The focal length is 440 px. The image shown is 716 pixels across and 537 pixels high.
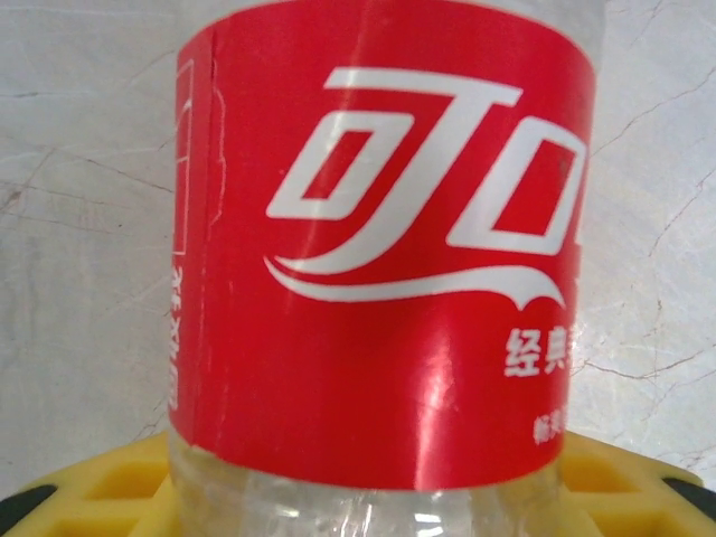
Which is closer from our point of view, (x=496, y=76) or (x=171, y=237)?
(x=496, y=76)

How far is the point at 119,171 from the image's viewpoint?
10.2 centimetres

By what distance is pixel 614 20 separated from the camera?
10.5 cm

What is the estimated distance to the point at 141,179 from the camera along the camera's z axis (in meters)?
0.10

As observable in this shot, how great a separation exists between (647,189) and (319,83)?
99 mm

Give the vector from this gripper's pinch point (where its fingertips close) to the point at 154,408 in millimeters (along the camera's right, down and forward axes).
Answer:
(-48, -2, 11)

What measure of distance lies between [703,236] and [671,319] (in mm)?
22

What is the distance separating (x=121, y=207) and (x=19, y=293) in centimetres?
3.1

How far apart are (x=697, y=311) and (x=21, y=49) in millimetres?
174

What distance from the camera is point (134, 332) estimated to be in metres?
0.10

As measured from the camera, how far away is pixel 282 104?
0.149ft

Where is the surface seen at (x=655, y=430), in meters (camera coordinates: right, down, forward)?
(0.076, 0.040, 0.109)

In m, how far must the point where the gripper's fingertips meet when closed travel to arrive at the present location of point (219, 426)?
0.05

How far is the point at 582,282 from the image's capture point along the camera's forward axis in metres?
0.11

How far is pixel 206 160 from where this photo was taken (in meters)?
0.05

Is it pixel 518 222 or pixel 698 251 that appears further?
pixel 698 251

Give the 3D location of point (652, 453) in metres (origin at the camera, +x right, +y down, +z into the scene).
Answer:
(0.076, 0.046, 0.109)

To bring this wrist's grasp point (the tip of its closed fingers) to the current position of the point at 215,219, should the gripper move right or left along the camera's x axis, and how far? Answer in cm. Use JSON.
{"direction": "left", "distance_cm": 1.7}

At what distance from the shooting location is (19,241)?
3.99 inches

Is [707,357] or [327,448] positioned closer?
[327,448]

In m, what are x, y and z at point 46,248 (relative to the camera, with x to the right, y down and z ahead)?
(-0.071, -0.005, 0.102)

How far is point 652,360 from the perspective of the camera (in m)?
0.11

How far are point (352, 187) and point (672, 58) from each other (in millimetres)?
109
